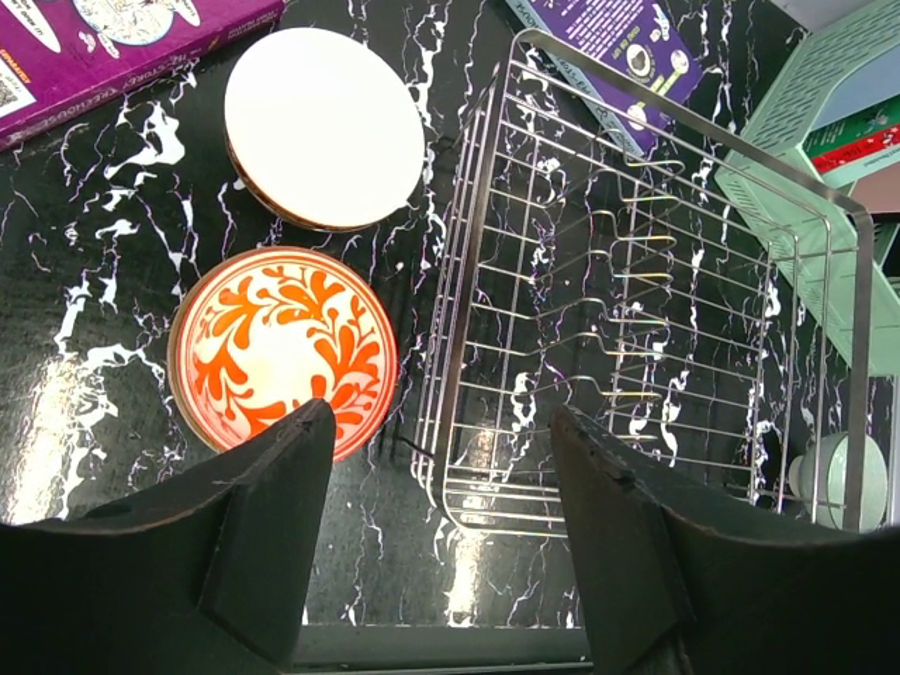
Query: Tell me how far the end effector's fingertips are from the rack located at (608, 287). [inches] Just the number.
Result: 15.1
Query: Operator check: the bowl located at (279, 329) left or right of TCP?
Result: left
Query: how far do I still have to push forward to be even with the bowl located at (279, 329)
[inches] Just the number.
Result: 5.2
